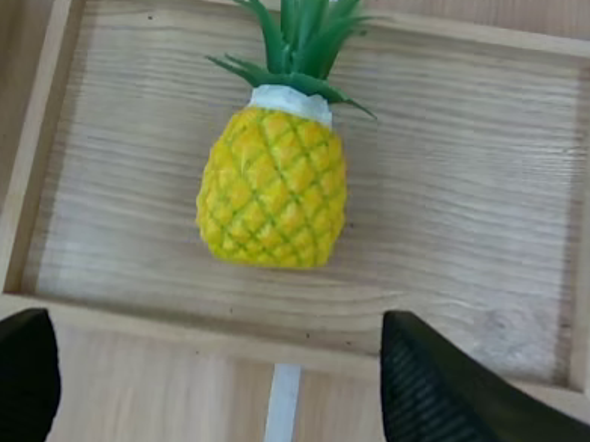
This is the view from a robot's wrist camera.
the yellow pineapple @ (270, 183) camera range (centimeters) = 20.9
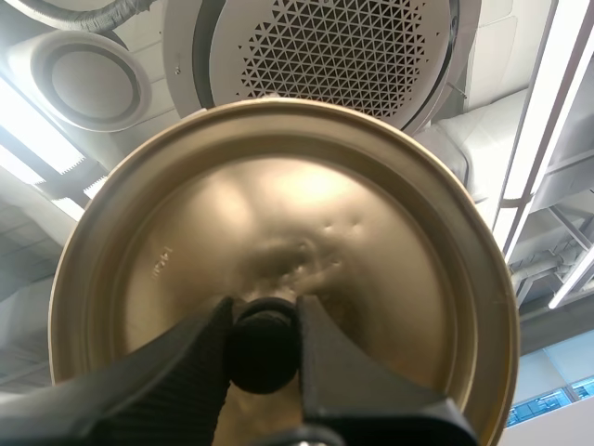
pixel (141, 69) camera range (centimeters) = 108.6
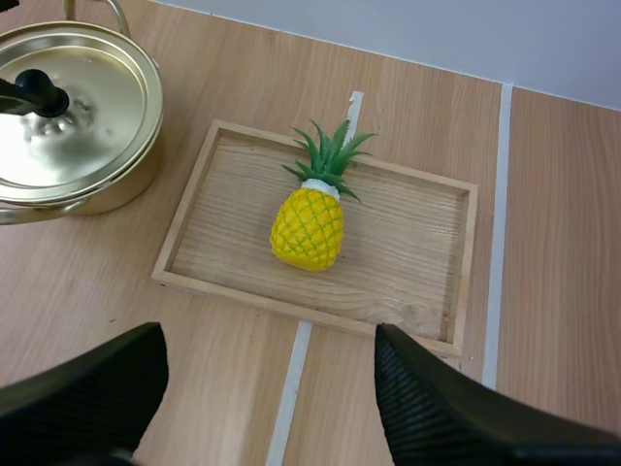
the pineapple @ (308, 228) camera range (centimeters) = 28.4
